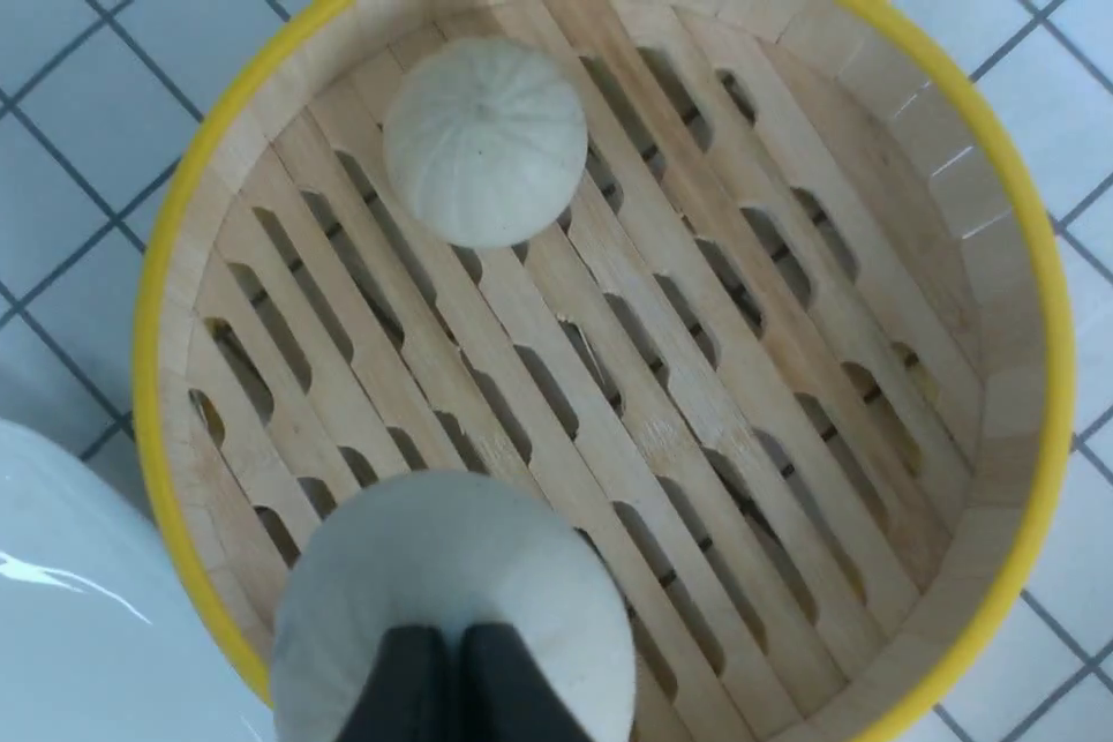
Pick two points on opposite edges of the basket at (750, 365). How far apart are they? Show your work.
True size ≈ 21.7 cm
Edge pixels: (135, 413), (1069, 413)
Size in pixels = 1069 - 135 = 934 px
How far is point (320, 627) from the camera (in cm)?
12.2
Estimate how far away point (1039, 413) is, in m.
0.24
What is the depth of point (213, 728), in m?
0.31
